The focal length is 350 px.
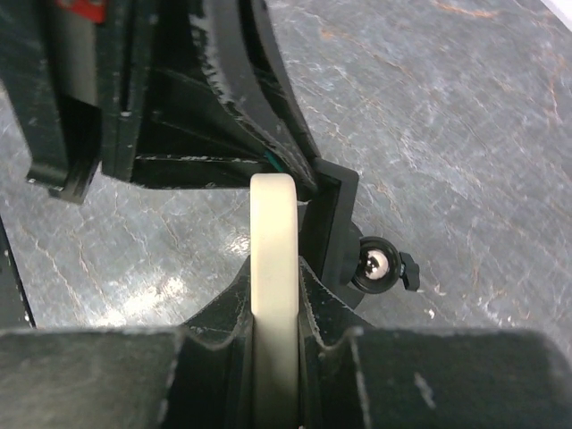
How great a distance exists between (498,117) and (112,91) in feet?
1.44

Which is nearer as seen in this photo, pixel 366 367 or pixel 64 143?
pixel 366 367

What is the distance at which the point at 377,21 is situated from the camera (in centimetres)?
44.4

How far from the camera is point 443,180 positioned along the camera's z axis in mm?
379

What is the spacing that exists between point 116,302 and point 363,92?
35.8 cm

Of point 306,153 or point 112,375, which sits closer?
point 112,375

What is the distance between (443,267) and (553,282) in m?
0.11

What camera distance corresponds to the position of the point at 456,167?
1.257 feet

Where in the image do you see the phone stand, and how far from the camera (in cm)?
(338,223), 14.3 cm

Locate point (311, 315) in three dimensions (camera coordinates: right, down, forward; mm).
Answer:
(7, 24, 85)

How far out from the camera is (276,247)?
0.09 m

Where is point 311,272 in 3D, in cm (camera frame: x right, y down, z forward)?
(0.9, 2.0, 12.2)

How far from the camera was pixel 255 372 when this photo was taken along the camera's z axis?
0.277 ft

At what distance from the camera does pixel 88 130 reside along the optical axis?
0.349 ft

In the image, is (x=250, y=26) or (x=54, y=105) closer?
(x=54, y=105)

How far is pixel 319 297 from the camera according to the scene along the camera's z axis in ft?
0.32

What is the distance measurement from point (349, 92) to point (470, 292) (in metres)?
0.26

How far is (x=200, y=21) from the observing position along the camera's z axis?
6.1 centimetres
